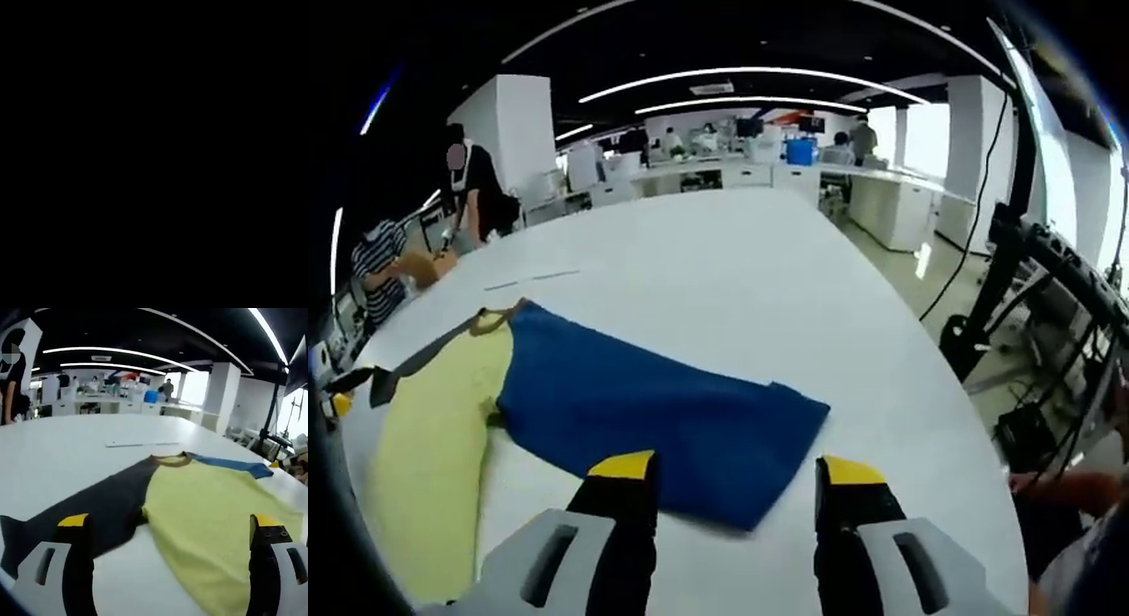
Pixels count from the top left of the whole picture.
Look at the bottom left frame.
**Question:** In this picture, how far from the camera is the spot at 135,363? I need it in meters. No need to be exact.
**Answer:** About 5.4 m

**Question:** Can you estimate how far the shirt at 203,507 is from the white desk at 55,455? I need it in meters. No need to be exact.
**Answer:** About 0.4 m

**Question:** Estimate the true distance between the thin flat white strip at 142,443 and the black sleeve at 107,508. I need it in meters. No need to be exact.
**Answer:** About 0.3 m

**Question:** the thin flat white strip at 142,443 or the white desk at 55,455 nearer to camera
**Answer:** The white desk

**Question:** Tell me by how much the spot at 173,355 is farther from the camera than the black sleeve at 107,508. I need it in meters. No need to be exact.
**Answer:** About 3.9 m

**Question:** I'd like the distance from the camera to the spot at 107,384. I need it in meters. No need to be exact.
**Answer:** About 5.1 m

